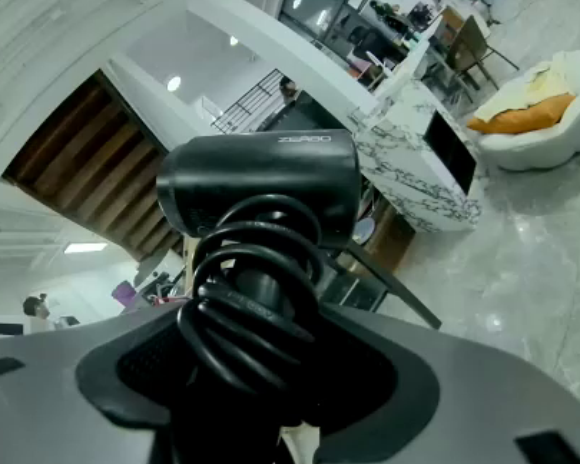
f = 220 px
Straight-line distance, the surface at (151, 175) to the surface at (100, 258): 2.33 m.
The camera is separated from the surface at (96, 36) by 0.75 m.
In this image, the depth of the surface at (234, 184) is roughly 0.11 m.
As far as I can tell, the surface at (70, 300) is 2.22 m from the camera.
In the comparison between the surface at (423, 112) and the surface at (100, 258), the closer to the camera is the surface at (423, 112).
The distance from the camera to the surface at (364, 92) is 1.38 m.
The depth at the surface at (151, 175) is 2.12 m.
